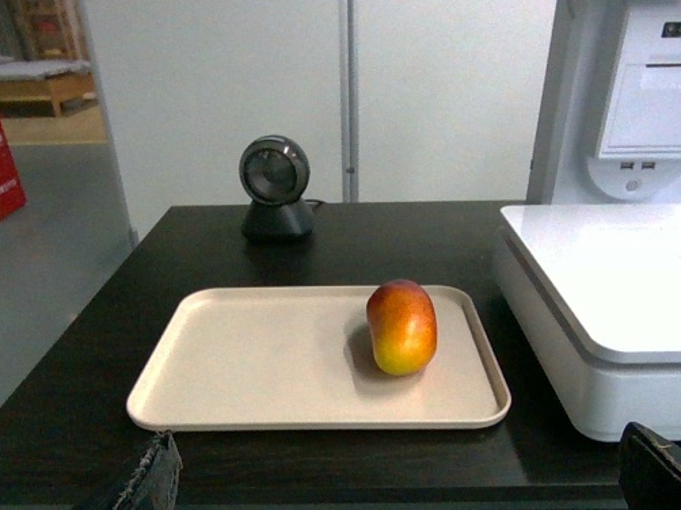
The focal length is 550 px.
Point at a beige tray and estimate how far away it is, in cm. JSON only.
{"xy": [266, 368], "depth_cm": 48.2}
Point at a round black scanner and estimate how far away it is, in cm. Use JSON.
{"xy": [274, 186], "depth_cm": 71.2}
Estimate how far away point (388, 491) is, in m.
0.366
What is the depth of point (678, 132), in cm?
58.0
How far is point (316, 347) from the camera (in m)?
0.507
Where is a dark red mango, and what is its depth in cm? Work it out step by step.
Position in the image: (403, 327)
Opposite edges: (369, 333), (437, 322)
Size in the image = sqrt((437 - 369)^2 + (333 - 322)^2) = 69 px
True size: about 5.8 cm
Depth = focal length * true size / size in the image = 550 * 5.8 / 69 = 46.2 cm
